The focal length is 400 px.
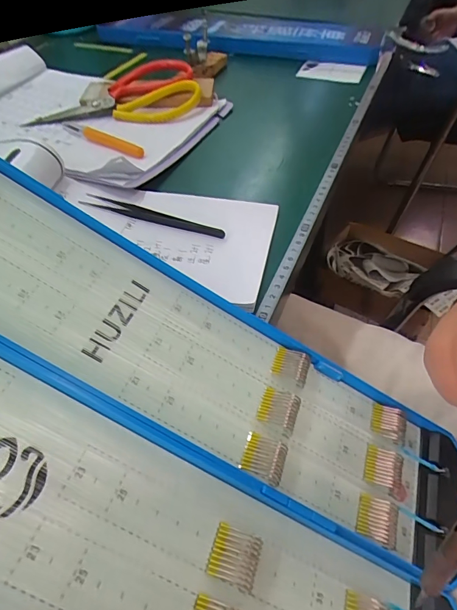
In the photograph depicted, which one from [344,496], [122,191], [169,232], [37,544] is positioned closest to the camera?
[37,544]

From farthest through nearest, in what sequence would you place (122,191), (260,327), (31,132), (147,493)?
(31,132)
(122,191)
(260,327)
(147,493)

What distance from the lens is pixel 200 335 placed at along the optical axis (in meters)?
0.229

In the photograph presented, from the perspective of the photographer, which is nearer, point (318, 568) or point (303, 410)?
point (318, 568)

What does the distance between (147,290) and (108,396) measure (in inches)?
2.58

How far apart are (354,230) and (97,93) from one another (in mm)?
727

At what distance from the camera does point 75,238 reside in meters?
0.226

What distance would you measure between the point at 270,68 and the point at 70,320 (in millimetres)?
547

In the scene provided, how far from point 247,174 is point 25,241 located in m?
0.233

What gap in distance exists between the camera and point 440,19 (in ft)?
2.990

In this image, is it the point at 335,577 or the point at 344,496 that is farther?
the point at 344,496

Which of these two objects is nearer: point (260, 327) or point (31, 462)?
point (31, 462)

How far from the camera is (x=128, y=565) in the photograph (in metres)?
0.158

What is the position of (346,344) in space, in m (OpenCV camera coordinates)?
(0.104, 0.035, 0.352)

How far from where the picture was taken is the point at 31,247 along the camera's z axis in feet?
0.694

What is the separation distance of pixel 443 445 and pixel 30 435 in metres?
0.239

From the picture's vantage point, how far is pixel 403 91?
30.16 inches

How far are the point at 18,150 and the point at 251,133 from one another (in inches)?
9.64

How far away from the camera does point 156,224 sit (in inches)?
12.71

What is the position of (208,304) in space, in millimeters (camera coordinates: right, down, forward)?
(-12, -1, 242)

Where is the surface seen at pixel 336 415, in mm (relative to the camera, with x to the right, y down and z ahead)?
(64, 66, 239)

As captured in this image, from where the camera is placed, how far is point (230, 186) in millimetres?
390

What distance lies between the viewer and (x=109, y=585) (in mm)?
152
